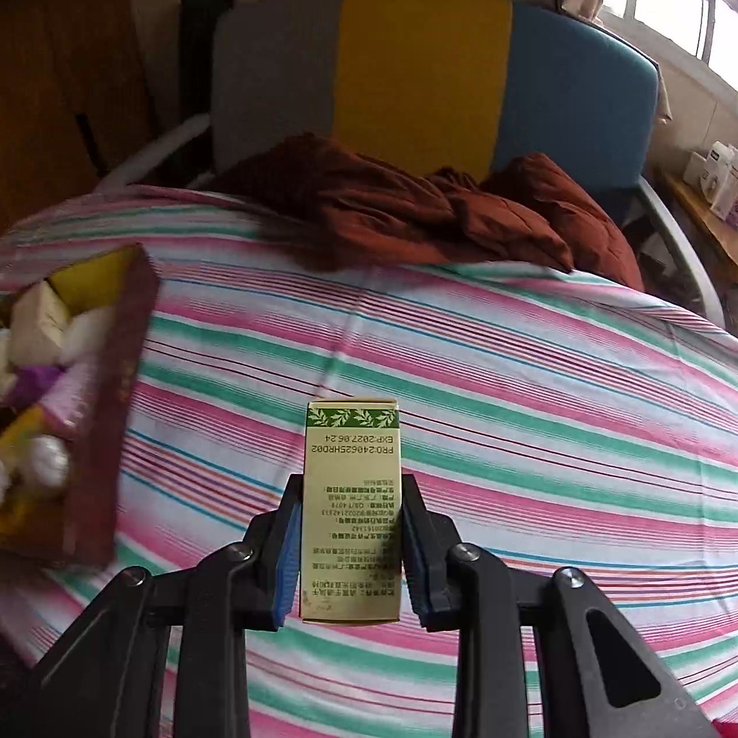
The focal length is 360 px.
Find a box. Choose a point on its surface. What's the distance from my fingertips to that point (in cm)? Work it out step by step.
Where the fingertips would meet: at (353, 488), depth ≈ 12.9 cm
Box: at (350, 535), depth ≈ 9.6 cm
Forward = object depth − fingertip depth = 9.6 − 12.9 = -3.3 cm
Right of the fingertips ≈ -0.1 cm
Down from the fingertips ≈ 0.5 cm
Straight-line distance = √(forward² + right² + down²) = √((-3.3)² + (-0.1)² + 0.5²) = 3.3 cm
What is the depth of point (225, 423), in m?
0.232
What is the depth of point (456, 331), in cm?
27.6
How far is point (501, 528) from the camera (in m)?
0.199
